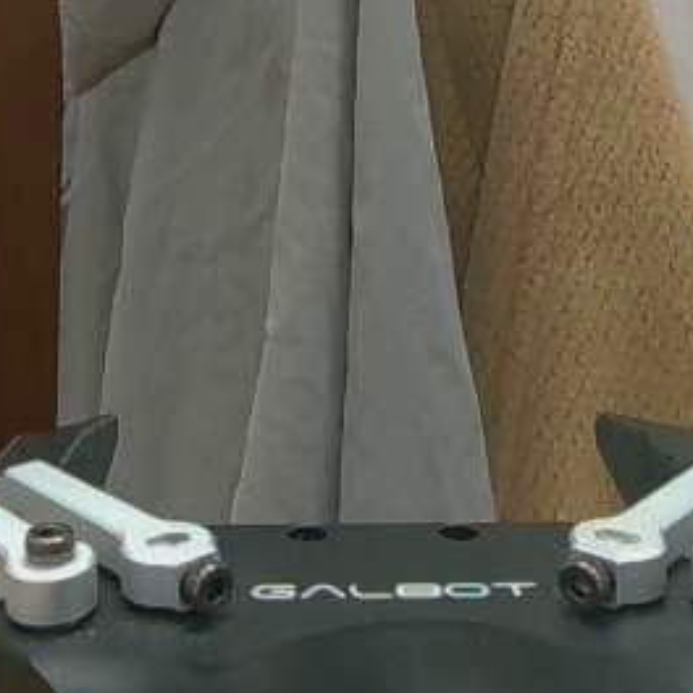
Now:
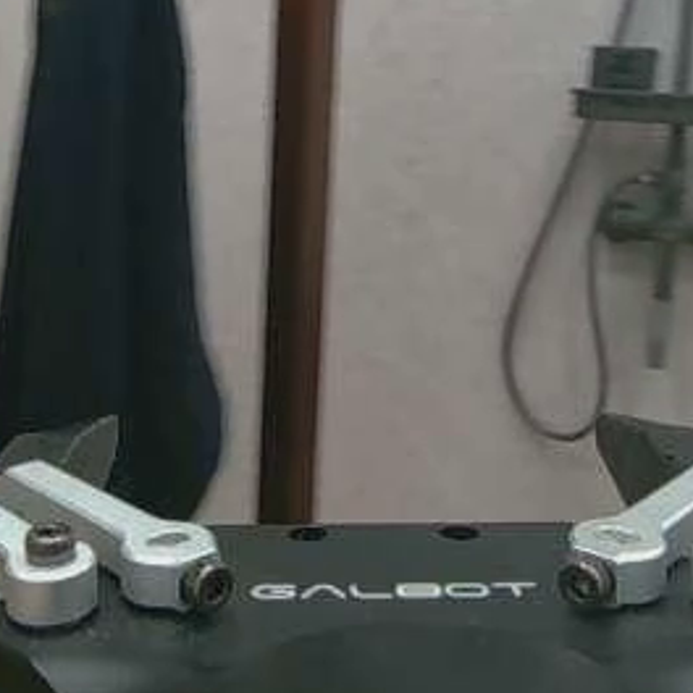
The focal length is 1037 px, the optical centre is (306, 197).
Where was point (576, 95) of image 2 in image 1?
out of view
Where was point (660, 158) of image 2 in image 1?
out of view
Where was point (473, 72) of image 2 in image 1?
out of view
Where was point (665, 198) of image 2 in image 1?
out of view
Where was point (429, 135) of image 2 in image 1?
out of view
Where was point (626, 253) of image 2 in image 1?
out of view
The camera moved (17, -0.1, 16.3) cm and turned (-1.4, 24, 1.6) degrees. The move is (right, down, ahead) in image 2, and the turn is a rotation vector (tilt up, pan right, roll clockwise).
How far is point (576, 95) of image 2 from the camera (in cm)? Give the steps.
In image 1: out of view, so can't triangulate
Estimated depth ≈ 138.2 cm
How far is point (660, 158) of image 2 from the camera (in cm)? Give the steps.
In image 1: out of view, so can't triangulate
Estimated depth ≈ 146.8 cm
